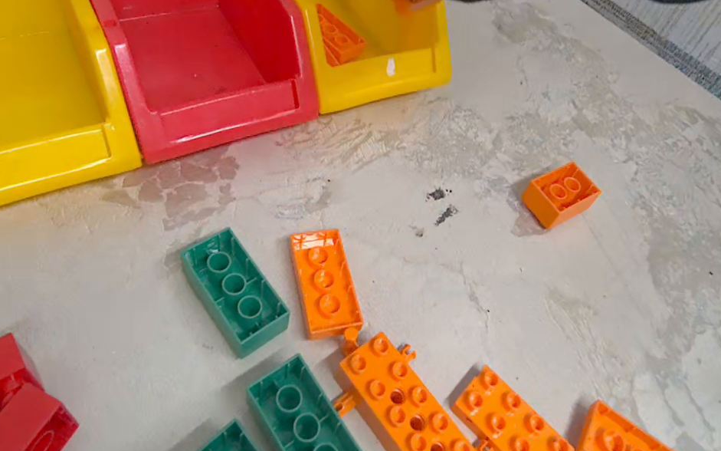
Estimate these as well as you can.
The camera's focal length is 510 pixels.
Prompt: Out of the spot at (275, 317) and the spot at (394, 246), which is closer in?
Response: spot at (275, 317)

Prompt: How far does the spot at (352, 316) lie from the point of view of this shot? In m, please.
Response: 0.306

Prompt: If I'm looking through this camera, how far away is the spot at (652, 433)? In m, please.
Response: 0.305

Prompt: How far back from the lens is the spot at (118, 170)? In m, please.
Response: 0.313

Prompt: Tell me the distance from the viewpoint to the spot at (459, 41). In m, please.
Response: 0.500

